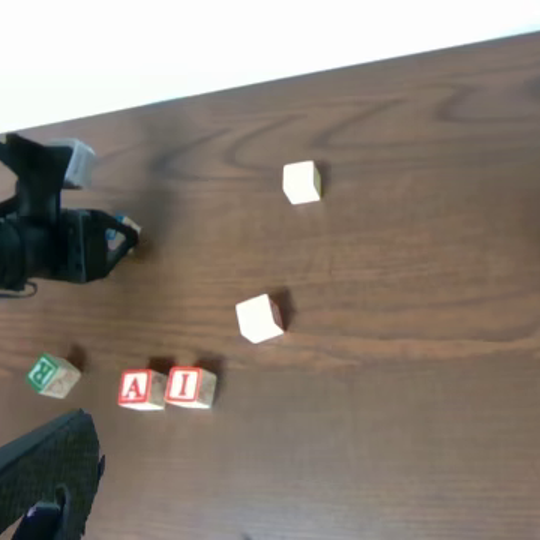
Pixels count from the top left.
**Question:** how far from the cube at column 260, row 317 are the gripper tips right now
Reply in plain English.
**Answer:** The fingertips are 0.337 m from the cube at column 260, row 317.

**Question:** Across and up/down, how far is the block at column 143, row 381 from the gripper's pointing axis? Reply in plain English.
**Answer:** The alignment correction needed for the block at column 143, row 381 in the gripper's frame is 0.165 m to the left and 0.200 m down.

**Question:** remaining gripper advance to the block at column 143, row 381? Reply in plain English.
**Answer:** 0.277 m along the approach axis.

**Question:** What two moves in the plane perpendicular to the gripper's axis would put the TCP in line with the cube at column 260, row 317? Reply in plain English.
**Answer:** To center the cube at column 260, row 317 on the tool axis, the gripper moves 0.061 m to the left and 0.145 m down.

